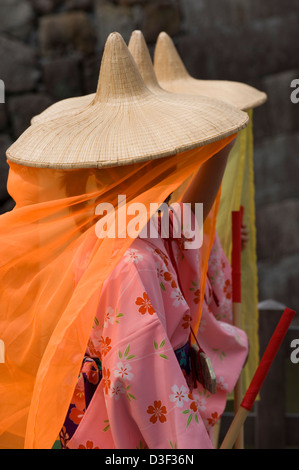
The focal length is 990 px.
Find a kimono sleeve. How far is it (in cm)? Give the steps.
Location: (138, 372)
Edge pixels: (134, 252), (146, 446)
Span in pixels = √((146 − 134)² + (446 − 252)²) = 194 px
Physical span ≈ 42.7 cm
Depth = focal length × physical span / span in pixels = 990 × 42.7 / 194 = 217.9 cm
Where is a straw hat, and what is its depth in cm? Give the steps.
Location: (125, 123)
Edge pixels: (7, 151), (245, 113)
Span in pixels = √((245 − 7)² + (151 − 113)²) = 241 px
Physical span ≈ 55.4 cm
Depth = focal length × physical span / span in pixels = 990 × 55.4 / 241 = 227.6 cm
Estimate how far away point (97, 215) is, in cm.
227.7
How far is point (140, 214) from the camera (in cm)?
220.2
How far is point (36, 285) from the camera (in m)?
2.292
